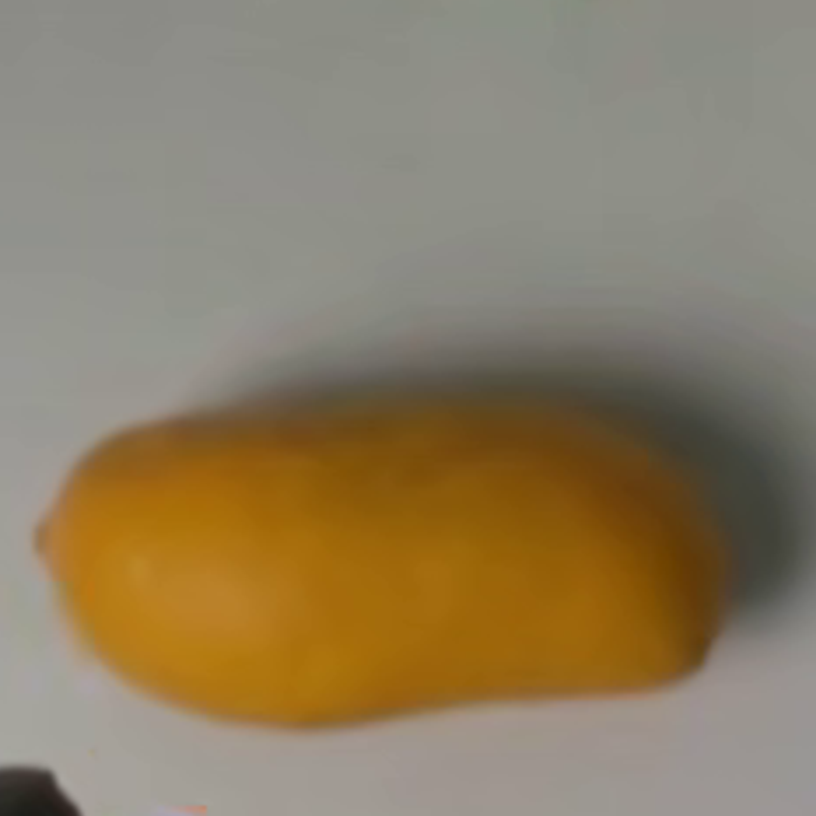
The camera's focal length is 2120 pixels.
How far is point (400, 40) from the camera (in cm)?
43.9
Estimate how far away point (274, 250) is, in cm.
43.2
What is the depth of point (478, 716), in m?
0.419
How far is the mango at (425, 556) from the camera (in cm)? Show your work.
True span ≈ 11.9 cm
Edges: (57, 587), (717, 532)
Span in pixels = √((717 - 57)² + (587 - 532)²) = 662 px
Distance = focal length · true span / span in pixels = 2120 · 11.9 / 662 = 38.1 cm
